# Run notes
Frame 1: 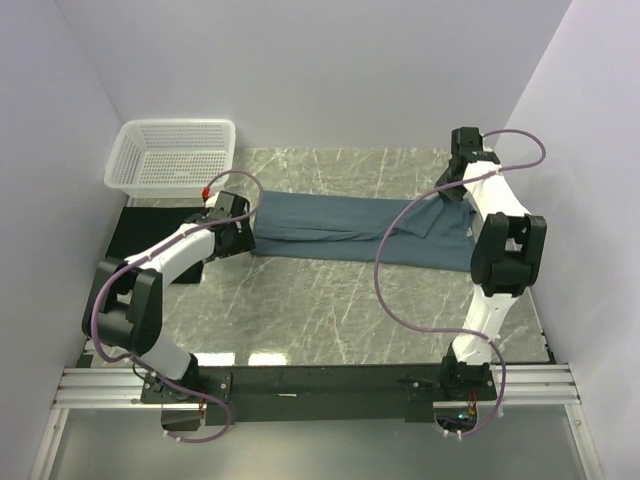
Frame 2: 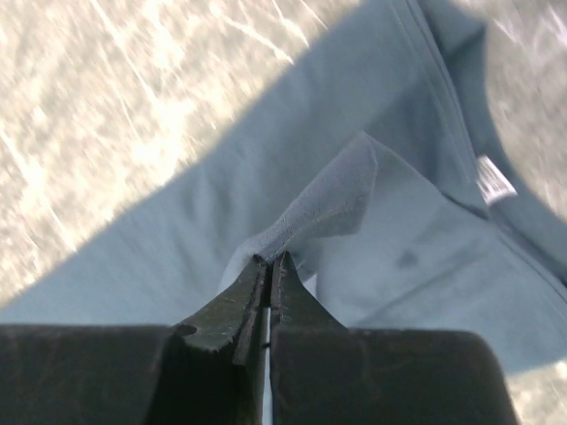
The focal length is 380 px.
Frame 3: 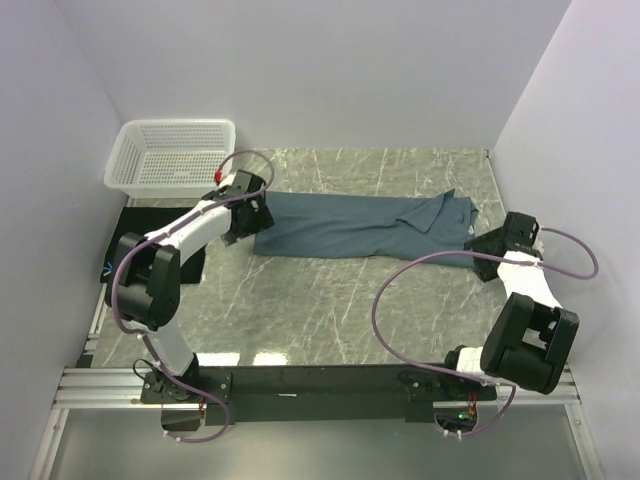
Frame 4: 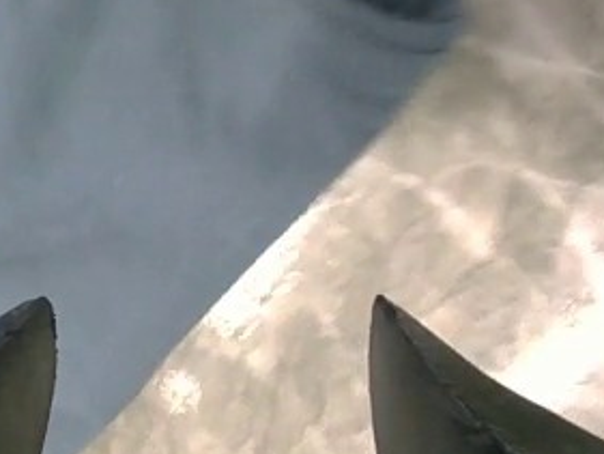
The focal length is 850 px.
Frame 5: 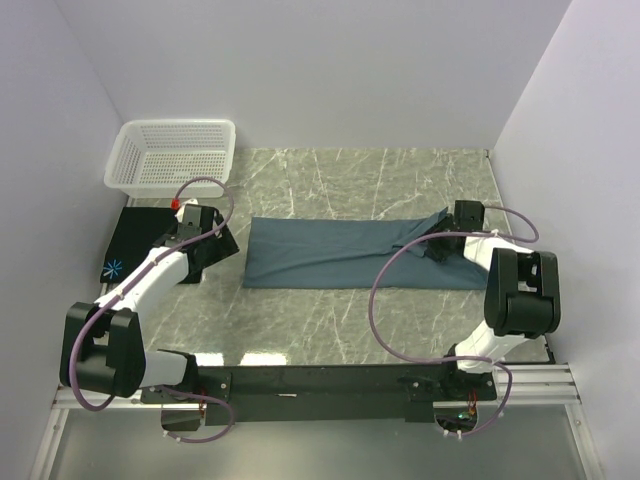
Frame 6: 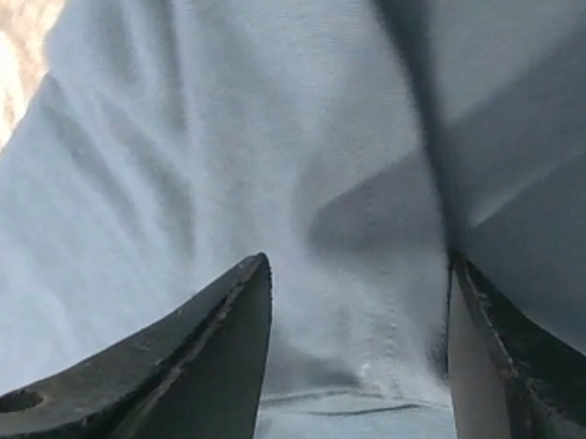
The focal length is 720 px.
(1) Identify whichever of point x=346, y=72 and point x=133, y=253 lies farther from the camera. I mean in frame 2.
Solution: Point x=133, y=253 is farther.
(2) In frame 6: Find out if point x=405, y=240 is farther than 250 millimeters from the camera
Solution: no
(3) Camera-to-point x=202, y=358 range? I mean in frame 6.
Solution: About 99 millimeters.
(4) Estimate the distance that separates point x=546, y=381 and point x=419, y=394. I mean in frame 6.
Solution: I'd say 92 millimeters.
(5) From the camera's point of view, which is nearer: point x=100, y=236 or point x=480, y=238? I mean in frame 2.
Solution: It's point x=480, y=238.
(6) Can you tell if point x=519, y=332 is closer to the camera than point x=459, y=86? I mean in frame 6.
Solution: yes
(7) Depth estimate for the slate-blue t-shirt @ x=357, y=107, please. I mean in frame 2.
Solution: The depth is 217 millimeters.
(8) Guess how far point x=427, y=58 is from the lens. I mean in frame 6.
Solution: It's about 126 millimeters away.
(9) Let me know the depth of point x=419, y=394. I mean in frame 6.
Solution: Looks like 170 millimeters.
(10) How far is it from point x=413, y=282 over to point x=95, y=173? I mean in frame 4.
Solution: Straight line: 87 millimeters.
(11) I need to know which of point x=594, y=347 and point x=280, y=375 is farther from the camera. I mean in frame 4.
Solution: Point x=280, y=375 is further away.
